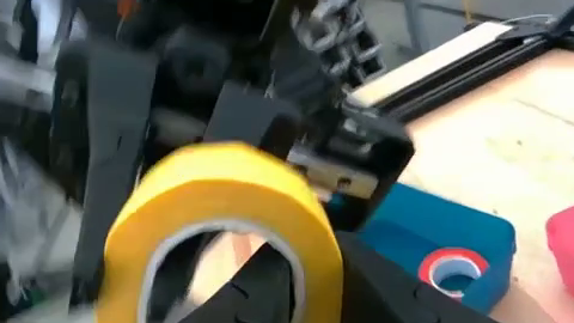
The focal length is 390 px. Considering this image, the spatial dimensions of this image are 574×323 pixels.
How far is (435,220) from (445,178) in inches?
4.10

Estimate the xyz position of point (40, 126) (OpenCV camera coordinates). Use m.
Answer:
(-0.094, -0.013, 0.144)

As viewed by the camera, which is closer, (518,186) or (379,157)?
(379,157)

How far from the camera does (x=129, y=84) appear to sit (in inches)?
4.72

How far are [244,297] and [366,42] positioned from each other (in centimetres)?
231.9

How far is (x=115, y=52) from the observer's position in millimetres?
122

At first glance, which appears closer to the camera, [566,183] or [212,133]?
[212,133]

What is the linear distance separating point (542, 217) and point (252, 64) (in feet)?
1.202

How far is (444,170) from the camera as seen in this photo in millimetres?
498

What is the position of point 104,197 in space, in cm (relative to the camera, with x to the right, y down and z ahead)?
(-4.8, 1.0, 9.9)

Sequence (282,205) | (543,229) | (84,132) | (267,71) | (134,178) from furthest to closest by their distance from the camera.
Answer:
(543,229) → (267,71) → (84,132) → (134,178) → (282,205)

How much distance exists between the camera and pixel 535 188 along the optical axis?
0.418 meters

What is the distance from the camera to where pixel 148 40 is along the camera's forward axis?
0.145m

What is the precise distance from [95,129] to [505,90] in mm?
598

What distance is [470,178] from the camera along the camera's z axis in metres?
0.468

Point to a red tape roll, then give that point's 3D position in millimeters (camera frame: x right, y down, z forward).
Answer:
(450, 268), at (154, 102, 368)

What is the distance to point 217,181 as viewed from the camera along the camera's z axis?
8.2 centimetres

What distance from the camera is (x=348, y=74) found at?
2.277 m
